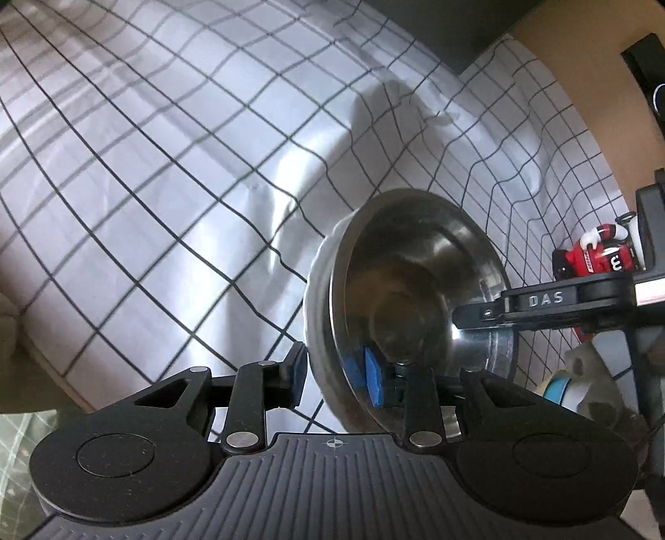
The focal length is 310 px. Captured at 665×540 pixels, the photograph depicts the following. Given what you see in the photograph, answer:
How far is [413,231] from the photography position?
18.9cm

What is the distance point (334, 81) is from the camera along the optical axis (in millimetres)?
227

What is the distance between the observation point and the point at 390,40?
33.1 centimetres

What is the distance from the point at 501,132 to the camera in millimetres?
361

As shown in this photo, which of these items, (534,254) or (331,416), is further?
(534,254)

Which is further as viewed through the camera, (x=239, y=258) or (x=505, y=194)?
(x=505, y=194)

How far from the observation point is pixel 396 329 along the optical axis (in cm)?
18.6

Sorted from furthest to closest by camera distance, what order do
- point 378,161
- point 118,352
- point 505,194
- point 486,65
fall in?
point 505,194 > point 486,65 > point 378,161 > point 118,352

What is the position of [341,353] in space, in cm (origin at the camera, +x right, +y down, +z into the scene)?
(0.2, 3.1, 11.9)

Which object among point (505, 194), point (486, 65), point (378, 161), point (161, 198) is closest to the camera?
point (161, 198)

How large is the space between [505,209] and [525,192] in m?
0.045

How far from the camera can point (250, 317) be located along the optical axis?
0.587 feet

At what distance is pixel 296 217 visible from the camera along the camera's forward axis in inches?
8.31

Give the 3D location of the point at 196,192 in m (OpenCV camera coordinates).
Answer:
(-0.093, -0.055, 0.185)

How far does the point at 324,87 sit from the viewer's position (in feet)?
0.730

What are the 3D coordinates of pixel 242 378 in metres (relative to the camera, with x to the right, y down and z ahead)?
(-0.029, 0.032, 0.086)

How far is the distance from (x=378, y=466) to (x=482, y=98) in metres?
0.455

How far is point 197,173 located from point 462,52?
0.291m

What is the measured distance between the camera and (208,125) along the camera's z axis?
198 mm

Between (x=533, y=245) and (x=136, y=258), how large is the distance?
1.642 feet

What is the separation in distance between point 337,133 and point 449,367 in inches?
7.63

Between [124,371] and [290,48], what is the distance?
27.8 centimetres

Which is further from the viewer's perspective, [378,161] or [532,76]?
[532,76]
